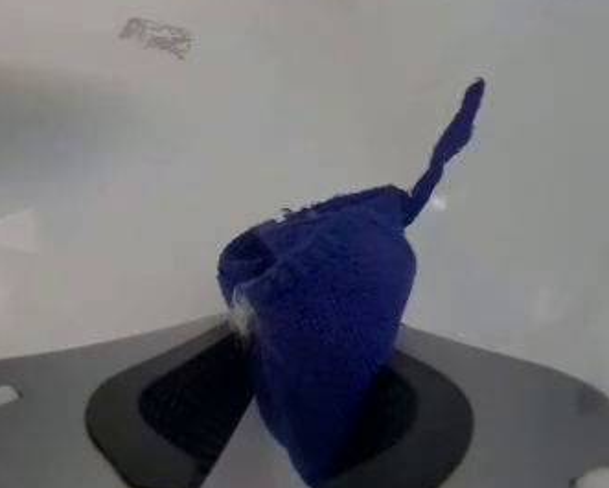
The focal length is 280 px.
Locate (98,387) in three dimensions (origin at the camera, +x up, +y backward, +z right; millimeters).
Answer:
(-37, -56, -47)

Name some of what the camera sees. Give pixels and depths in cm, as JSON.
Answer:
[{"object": "blue cloth", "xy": [326, 284], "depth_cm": 7.3}]

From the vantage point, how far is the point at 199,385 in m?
0.078

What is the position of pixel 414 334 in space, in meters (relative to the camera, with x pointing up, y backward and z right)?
(-0.030, -0.090, 0.036)

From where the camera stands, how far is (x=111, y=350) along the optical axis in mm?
70

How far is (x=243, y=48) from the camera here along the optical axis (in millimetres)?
197

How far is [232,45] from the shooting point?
0.193 m

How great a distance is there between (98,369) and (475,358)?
0.326ft

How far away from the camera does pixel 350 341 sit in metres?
0.076

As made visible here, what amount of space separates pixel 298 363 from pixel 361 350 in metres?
0.017

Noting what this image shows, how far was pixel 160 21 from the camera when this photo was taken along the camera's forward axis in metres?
0.168

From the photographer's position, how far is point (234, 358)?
0.307 feet

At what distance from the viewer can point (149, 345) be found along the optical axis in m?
0.076
